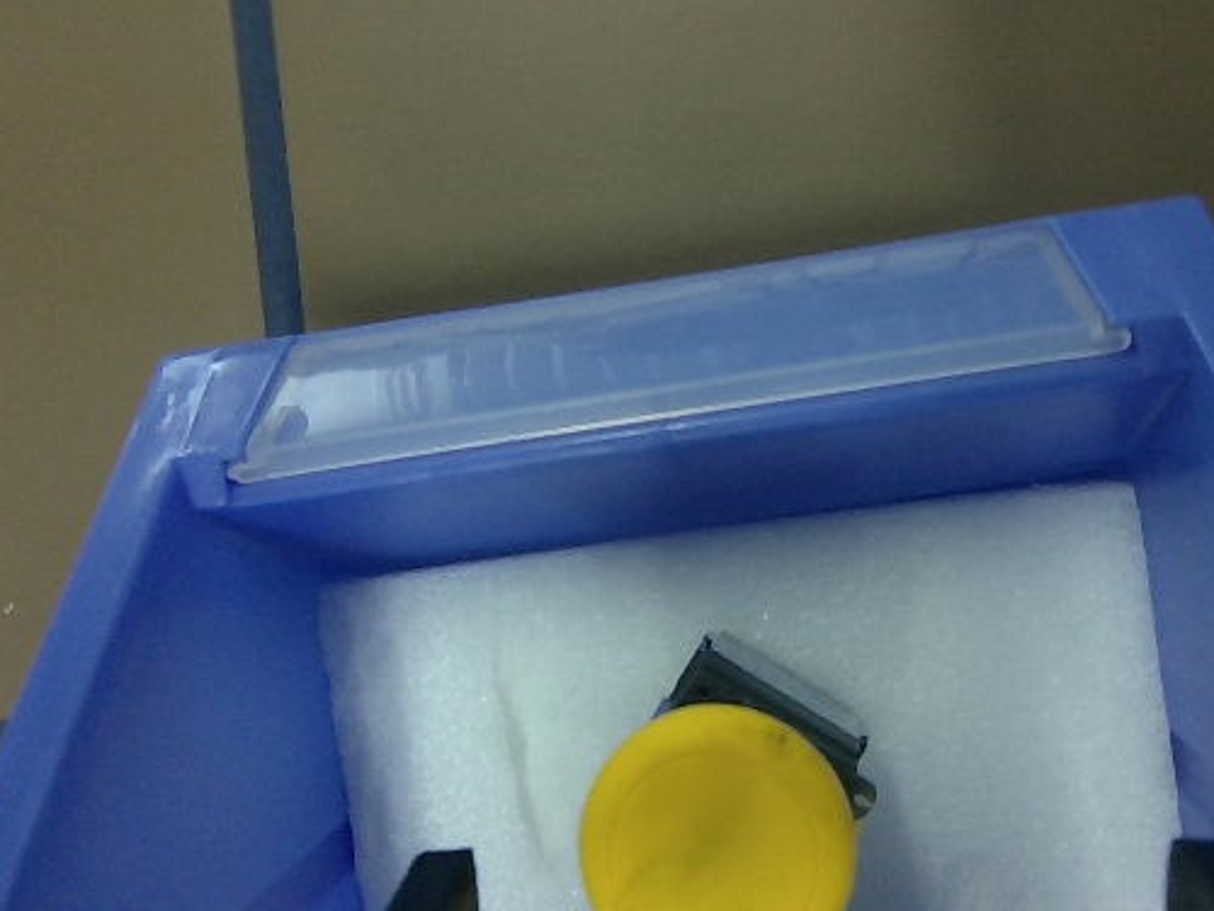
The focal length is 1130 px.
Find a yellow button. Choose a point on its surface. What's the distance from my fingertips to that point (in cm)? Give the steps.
Where the fingertips would meet: at (812, 872), depth ~ 16.0 cm
Yellow button: at (715, 834), depth ~ 15.1 cm
Forward = object depth - fingertip depth = 15.1 - 16.0 = -0.9 cm
Right of the fingertips ~ -1.4 cm
Down from the fingertips ~ -0.8 cm
Distance = sqrt(forward**2 + right**2 + down**2) = sqrt((-0.9)**2 + (-1.4)**2 + (-0.8)**2) = 1.8 cm
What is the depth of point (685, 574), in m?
0.233
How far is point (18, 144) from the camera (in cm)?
26.9
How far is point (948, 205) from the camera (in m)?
0.254
